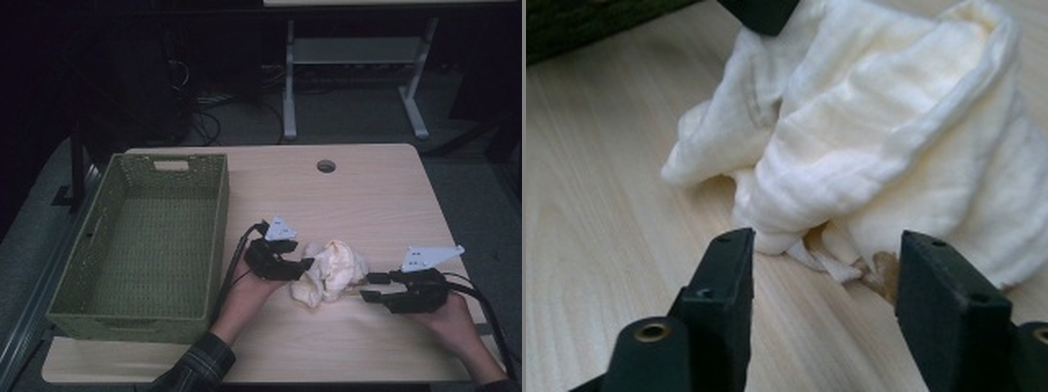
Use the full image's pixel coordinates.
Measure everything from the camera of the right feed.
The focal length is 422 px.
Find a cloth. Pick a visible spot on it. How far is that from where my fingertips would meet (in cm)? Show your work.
Where the fingertips would meet: pixel (817, 255), depth ~ 11.2 cm
Cloth: pixel (898, 146), depth ~ 13.3 cm
Forward = object depth - fingertip depth = 13.3 - 11.2 = 2.1 cm
Right of the fingertips ~ 2.7 cm
Down from the fingertips ~ -3.4 cm
Straight-line distance = sqrt(forward**2 + right**2 + down**2) = sqrt(2.1**2 + 2.7**2 + (-3.4)**2) = 4.8 cm
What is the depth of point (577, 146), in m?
0.231
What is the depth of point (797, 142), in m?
0.152
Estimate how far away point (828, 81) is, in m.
0.152
